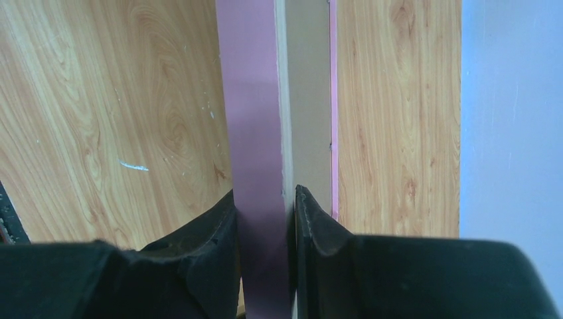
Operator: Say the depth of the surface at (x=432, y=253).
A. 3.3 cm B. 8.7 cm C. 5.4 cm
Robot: A
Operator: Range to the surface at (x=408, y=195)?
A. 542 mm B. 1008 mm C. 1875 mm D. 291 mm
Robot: A
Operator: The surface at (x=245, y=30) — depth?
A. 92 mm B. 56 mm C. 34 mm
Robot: A
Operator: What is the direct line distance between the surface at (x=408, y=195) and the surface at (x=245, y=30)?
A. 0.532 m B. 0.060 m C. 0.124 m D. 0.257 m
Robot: A
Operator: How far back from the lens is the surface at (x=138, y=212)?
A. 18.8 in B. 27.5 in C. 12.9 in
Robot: C
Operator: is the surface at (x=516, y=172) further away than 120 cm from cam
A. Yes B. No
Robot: B
